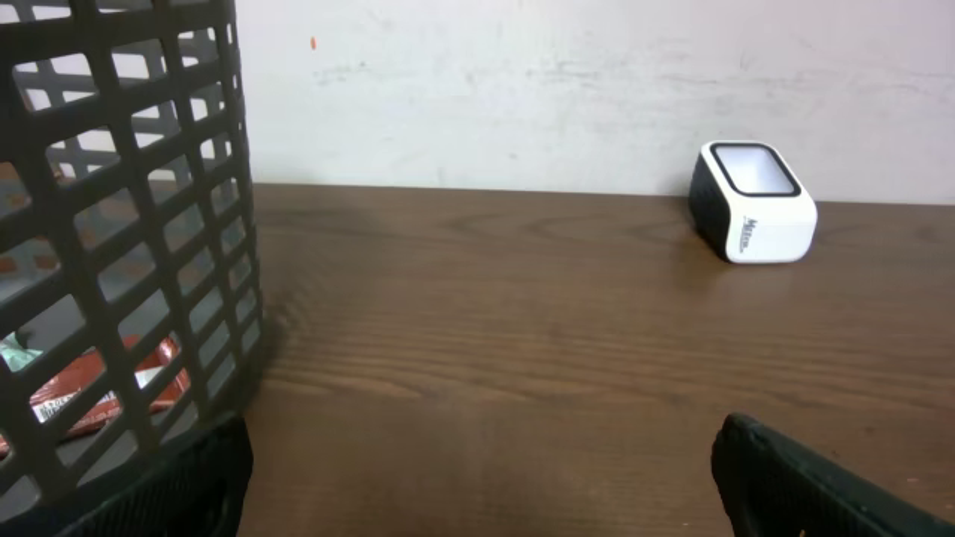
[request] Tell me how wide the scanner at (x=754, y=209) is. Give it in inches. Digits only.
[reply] 4.7
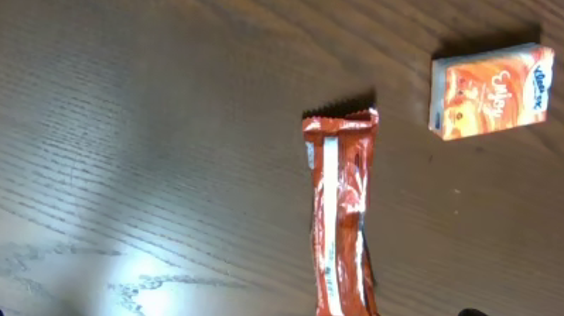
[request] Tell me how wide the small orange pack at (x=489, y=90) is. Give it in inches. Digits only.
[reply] 2.1
